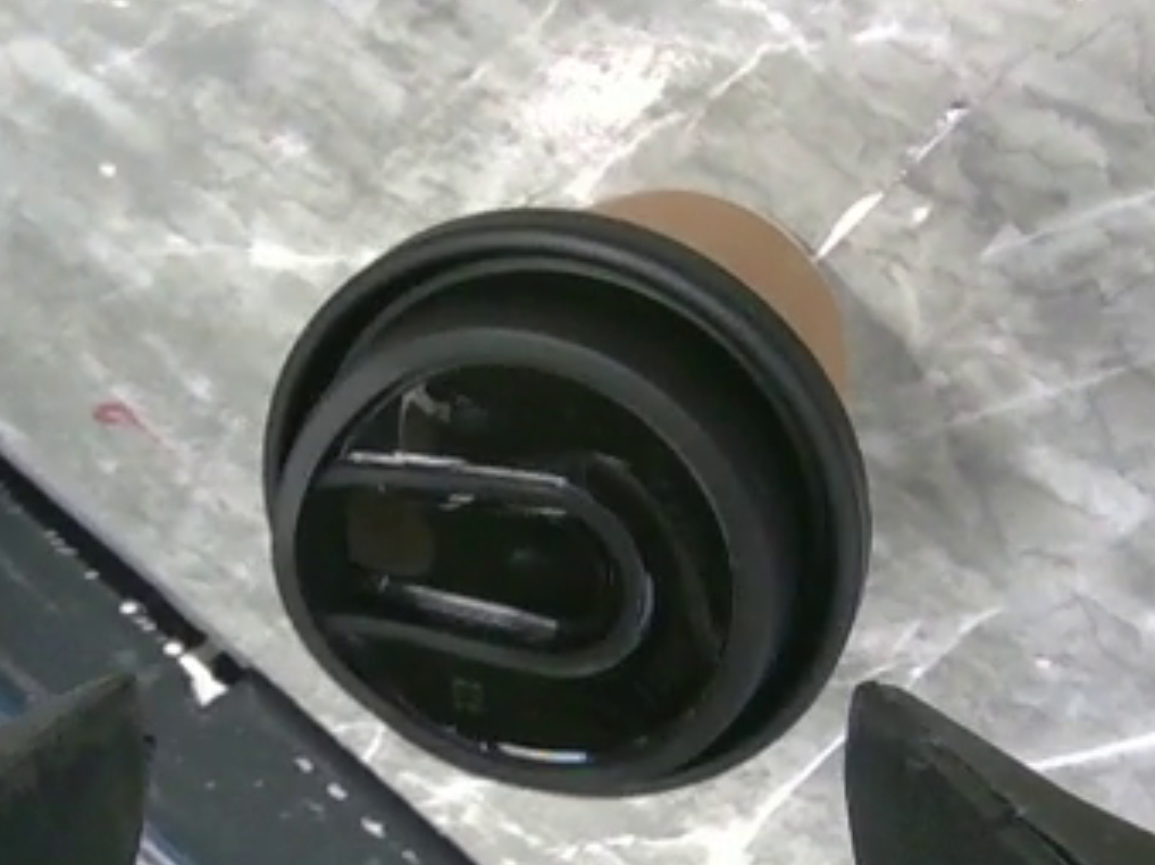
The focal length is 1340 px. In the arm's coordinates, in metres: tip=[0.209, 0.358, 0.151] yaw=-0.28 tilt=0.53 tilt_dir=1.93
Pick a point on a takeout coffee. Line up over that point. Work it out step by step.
Takeout coffee: pixel (563, 498)
Where the gripper would land: (585, 580)
Offset right in the image ≈ -0.002 m
Offset up in the image ≈ 0.012 m
Image right, in the arm's axes = (cos(yaw), sin(yaw)) = (cos(-0.28), sin(-0.28)) = (0.961, -0.276)
Image up, in the arm's axes = (-sin(yaw), cos(yaw)) = (0.276, 0.961)
Move = offset right × image right + offset up × image up = -0.002 × (0.961, -0.276) + 0.012 × (0.276, 0.961) = (0.001, 0.012) m
New position = tip + move = (0.209, 0.358) + (0.001, 0.012) = (0.210, 0.370) m
Length of the move = √(0.001² + 0.012²) = 0.012 m
Lined up before moving (within 0.02 m)? 0.012 < 0.02, so yes
